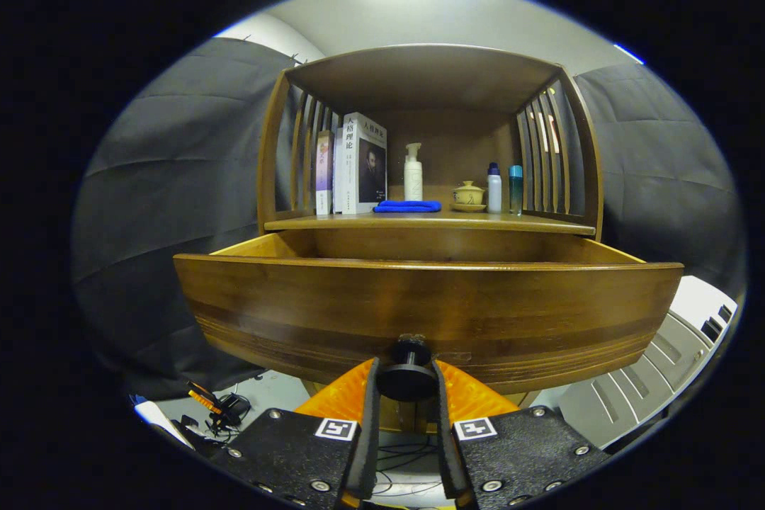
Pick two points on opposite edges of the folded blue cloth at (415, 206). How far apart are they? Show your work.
Real size ≈ 14.3 cm
Endpoints: (376, 206), (441, 206)
Size in pixels = 441 − 376 = 65 px
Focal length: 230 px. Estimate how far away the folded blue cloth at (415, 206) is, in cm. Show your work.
Depth = focal length × real size / size in pixels = 230 × 14.3 / 65 = 50.6 cm
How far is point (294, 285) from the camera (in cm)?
14.4
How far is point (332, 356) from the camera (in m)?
0.160
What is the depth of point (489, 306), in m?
0.129
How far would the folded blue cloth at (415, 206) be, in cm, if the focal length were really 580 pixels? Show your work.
Depth = focal length × real size / size in pixels = 580 × 14.3 / 65 = 127.6 cm
